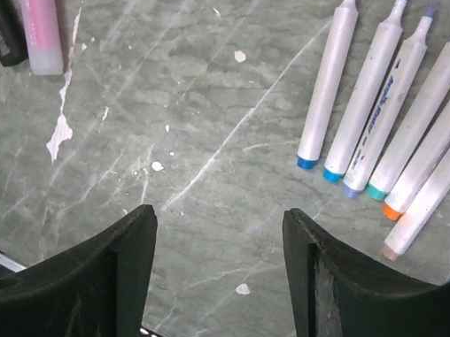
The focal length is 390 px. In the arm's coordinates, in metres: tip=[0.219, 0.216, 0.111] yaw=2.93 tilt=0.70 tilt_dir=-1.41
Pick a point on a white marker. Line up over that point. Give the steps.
White marker: at (388, 33)
Spot straight below the gripper: (273, 162)
Error right in the image: about 0.062 m
Error up in the image: about 0.076 m
Image right, in the arm's axes = (cos(yaw), sin(yaw)) = (cos(2.93), sin(2.93)) = (-0.978, 0.210)
Image up, in the arm's axes = (-sin(yaw), cos(yaw)) = (-0.210, -0.978)
Move = error right * image right + error up * image up = 0.062 * (-0.978, 0.210) + 0.076 * (-0.210, -0.978) = (-0.077, -0.061) m
New position = tip + move = (0.219, 0.216) + (-0.077, -0.061) = (0.142, 0.155) m
Distance to move = sqrt((-0.077)^2 + (-0.061)^2) = 0.098 m
Lined up already (within 0.02 m)? 0.098 >= 0.02, so no
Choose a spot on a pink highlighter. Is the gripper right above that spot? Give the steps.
Pink highlighter: at (46, 23)
Spot straight below the gripper: (273, 162)
Error right in the image: about -0.151 m
Error up in the image: about 0.088 m
Image right, in the arm's axes = (cos(yaw), sin(yaw)) = (cos(2.93), sin(2.93)) = (-0.978, 0.210)
Image up, in the arm's axes = (-sin(yaw), cos(yaw)) = (-0.210, -0.978)
Move = error right * image right + error up * image up = -0.151 * (-0.978, 0.210) + 0.088 * (-0.210, -0.978) = (0.129, -0.118) m
New position = tip + move = (0.219, 0.216) + (0.129, -0.118) = (0.348, 0.098) m
Distance to move = sqrt(0.129^2 + (-0.118)^2) = 0.175 m
Lined up (within 0.02 m)? 0.175 >= 0.02, so no
